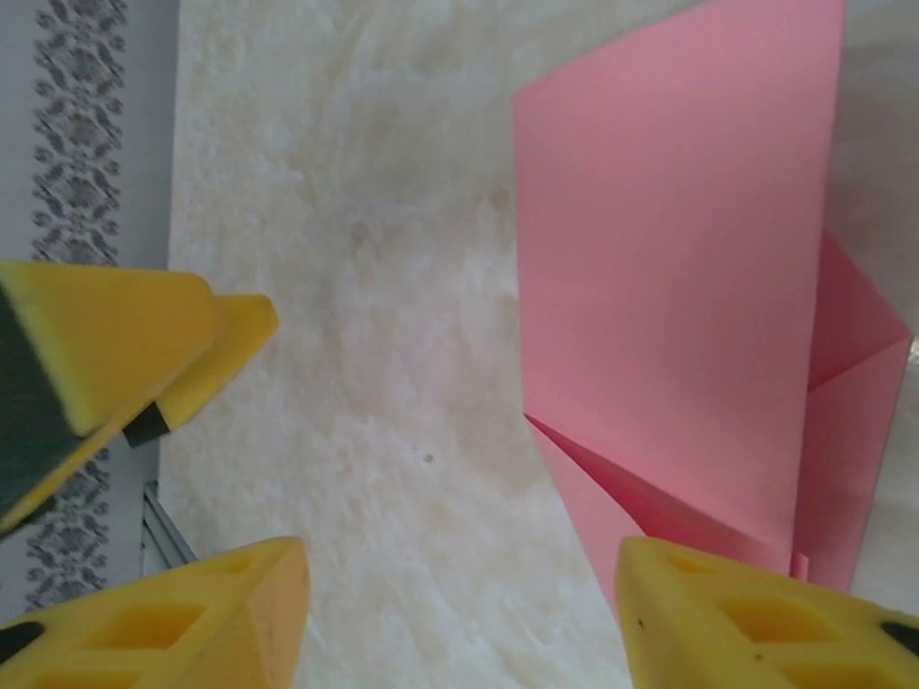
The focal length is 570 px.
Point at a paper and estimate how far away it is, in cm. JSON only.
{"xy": [674, 287], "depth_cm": 13.7}
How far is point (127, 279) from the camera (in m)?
0.10
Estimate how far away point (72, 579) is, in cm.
57.9
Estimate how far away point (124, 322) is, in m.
0.10
